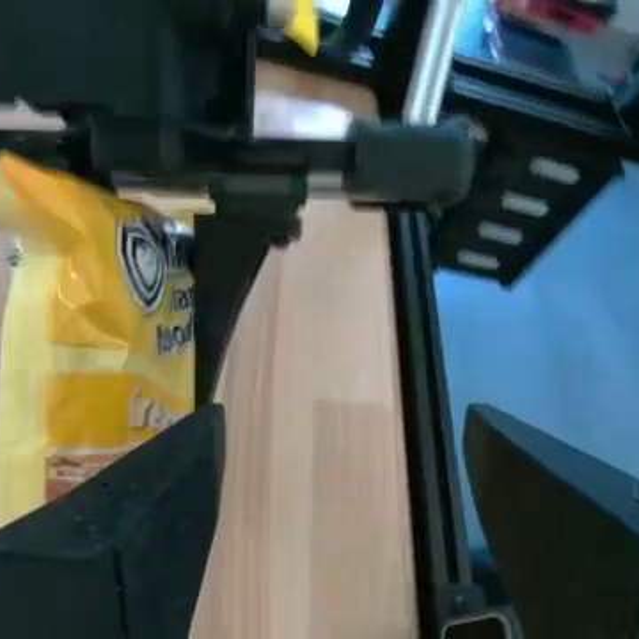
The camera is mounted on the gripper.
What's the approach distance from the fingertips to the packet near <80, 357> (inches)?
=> 0.6 inches
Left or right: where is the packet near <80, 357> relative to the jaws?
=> left
